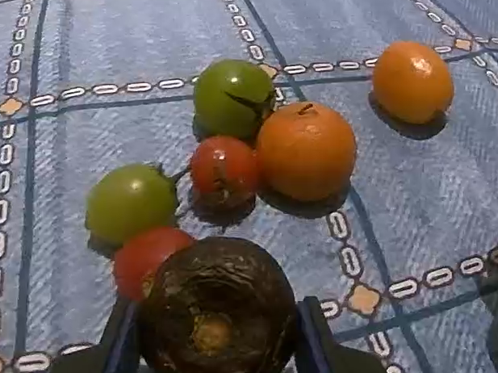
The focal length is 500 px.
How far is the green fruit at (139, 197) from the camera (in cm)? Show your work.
Real size: about 3.2 cm
Edge pixels: (86, 218), (175, 184)
Size in pixels = sqrt((175 - 86)^2 + (218 - 184)^2) = 95 px
Depth = focal length * real size / size in pixels = 500 * 3.2 / 95 = 16.8 cm
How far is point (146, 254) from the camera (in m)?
0.143
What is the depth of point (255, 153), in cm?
18.1
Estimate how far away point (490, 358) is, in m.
0.141
